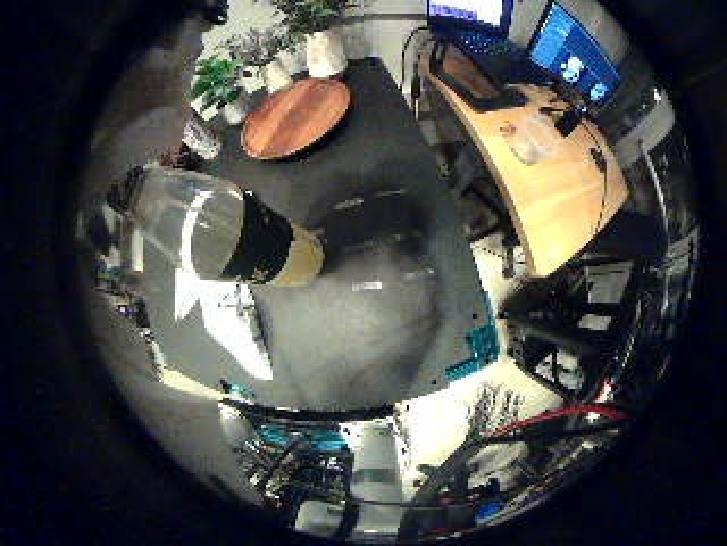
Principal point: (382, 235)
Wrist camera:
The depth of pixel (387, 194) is 0.282 m.
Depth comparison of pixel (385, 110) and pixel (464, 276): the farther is pixel (385, 110).
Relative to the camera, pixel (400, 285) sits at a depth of 0.251 m.
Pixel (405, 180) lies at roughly 0.288 m from the camera.
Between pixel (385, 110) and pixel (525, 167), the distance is 0.358 m.
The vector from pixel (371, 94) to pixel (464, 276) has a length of 0.445 m.
